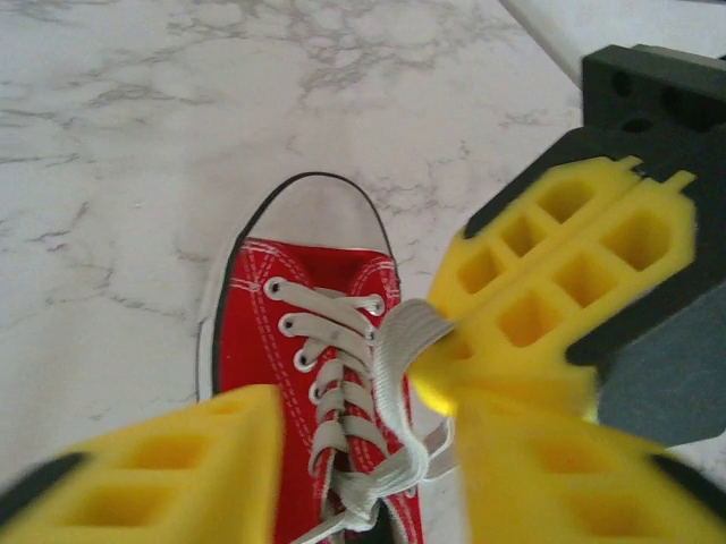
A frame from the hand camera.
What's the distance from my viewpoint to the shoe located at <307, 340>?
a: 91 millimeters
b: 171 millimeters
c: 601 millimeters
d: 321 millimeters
b
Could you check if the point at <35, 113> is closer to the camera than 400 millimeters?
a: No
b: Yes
b
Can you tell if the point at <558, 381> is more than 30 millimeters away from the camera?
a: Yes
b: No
a
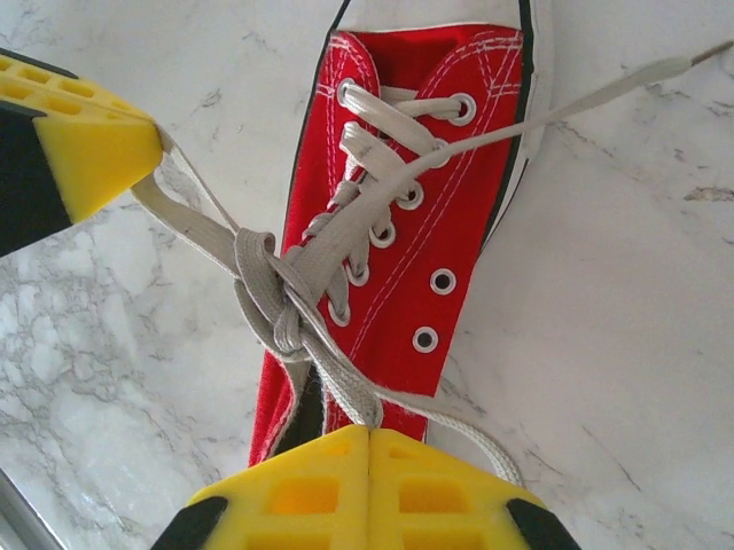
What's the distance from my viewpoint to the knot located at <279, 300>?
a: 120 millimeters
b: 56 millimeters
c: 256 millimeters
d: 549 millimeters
a
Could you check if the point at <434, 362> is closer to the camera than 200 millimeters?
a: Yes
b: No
a
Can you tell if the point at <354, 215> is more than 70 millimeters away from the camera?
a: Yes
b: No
a
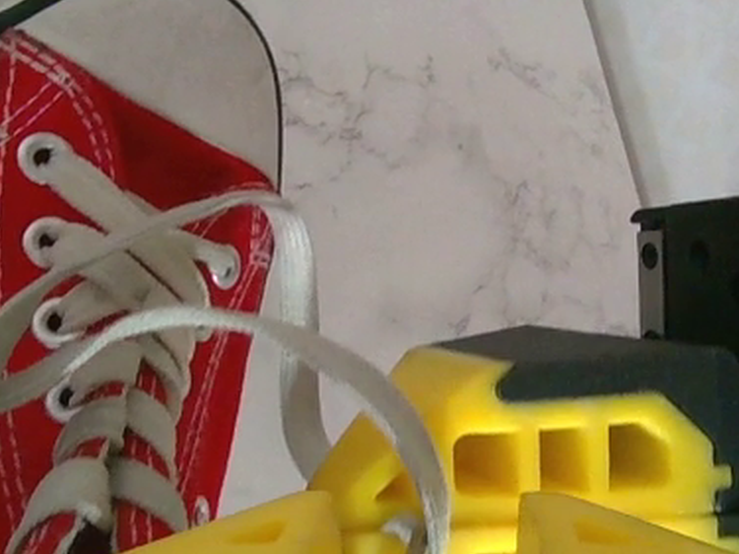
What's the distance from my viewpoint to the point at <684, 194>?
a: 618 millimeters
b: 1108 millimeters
a
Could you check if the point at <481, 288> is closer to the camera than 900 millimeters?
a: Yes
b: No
a
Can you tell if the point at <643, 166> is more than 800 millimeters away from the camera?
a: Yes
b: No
b
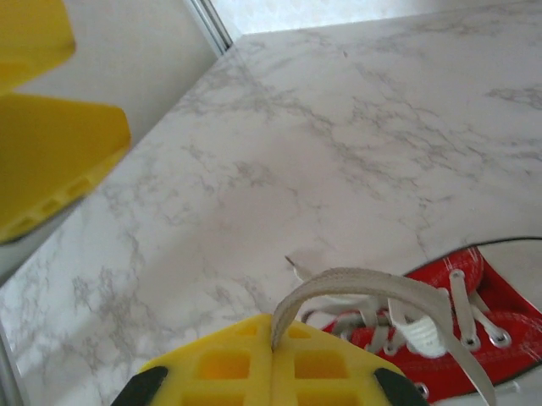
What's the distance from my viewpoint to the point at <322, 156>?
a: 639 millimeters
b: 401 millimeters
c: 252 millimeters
b
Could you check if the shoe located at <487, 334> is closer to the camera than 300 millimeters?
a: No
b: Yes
b
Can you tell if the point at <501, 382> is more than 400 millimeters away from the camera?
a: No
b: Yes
a
